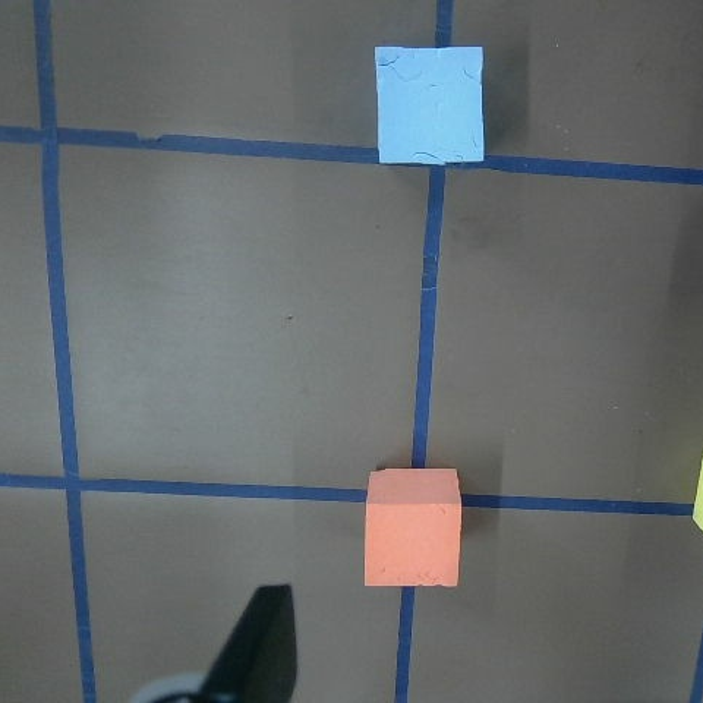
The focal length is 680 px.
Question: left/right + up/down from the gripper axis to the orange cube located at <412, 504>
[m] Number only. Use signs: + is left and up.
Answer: [+0.035, -0.069]

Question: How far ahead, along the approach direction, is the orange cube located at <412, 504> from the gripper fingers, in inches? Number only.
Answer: 10.4

